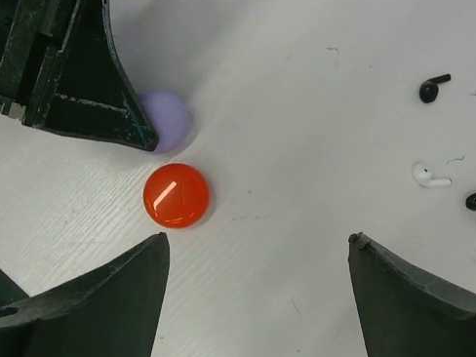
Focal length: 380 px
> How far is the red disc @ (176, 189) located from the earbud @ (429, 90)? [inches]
Looks like 8.5 in.
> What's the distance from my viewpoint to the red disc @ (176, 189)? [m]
Estimated at 0.278 m.
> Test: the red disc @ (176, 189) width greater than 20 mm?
Yes
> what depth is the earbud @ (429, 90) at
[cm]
That's 30.6 cm.
